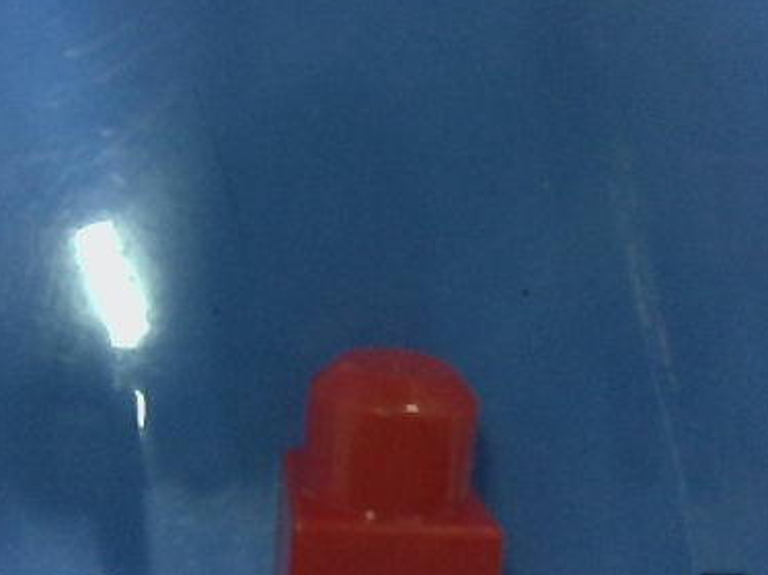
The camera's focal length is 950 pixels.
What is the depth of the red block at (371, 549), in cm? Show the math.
Actual span ≈ 3.2 cm
Opposite edges: (282, 548), (500, 552)
Span in the image = √((500 - 282)² + (552 - 548)²) = 218 px
Distance from the camera = focal length × actual span / span in the image = 950 × 3.2 / 218 = 13.9 cm
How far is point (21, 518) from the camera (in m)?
0.164
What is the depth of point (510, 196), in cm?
16.5
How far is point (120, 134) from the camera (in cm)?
15.6
